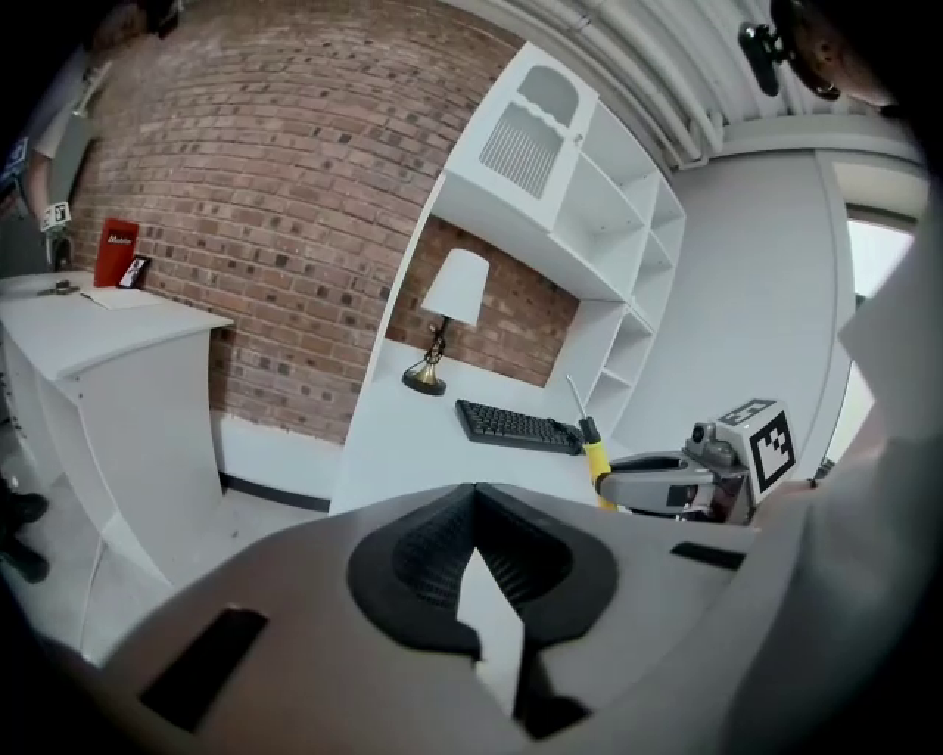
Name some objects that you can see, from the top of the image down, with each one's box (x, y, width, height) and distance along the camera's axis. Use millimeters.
- table lamp: [402, 249, 87, 146], 526 mm
- white desk: [330, 341, 267, 174], 343 mm
- black keyboard: [455, 400, 127, 54], 458 mm

